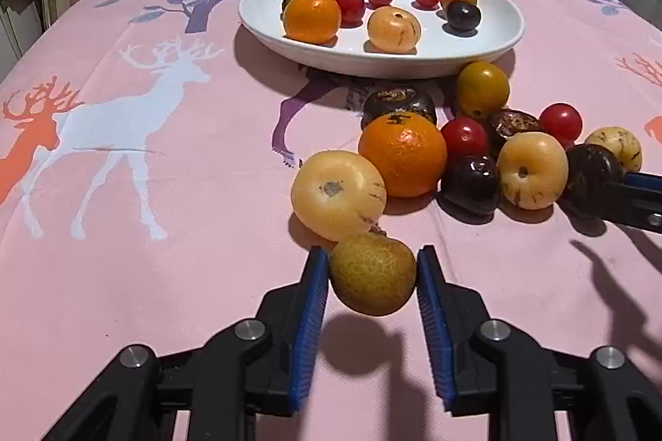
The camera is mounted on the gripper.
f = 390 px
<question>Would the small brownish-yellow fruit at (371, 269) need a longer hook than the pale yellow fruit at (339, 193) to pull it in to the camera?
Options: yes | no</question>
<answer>no</answer>
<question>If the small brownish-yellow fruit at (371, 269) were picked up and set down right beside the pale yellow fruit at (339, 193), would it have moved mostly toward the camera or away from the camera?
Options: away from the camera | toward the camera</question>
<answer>away from the camera</answer>
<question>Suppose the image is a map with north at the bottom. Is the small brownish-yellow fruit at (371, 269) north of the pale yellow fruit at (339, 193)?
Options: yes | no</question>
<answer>yes</answer>
